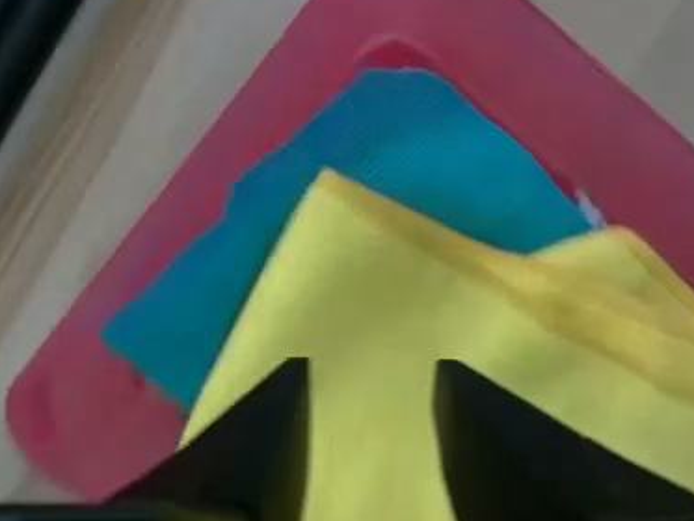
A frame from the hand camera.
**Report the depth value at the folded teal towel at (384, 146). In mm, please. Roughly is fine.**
223 millimeters

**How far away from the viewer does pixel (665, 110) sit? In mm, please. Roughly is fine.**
235 millimeters

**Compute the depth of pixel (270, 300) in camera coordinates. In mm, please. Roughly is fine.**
200 millimeters

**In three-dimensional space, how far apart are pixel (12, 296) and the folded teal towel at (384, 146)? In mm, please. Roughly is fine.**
160 millimeters

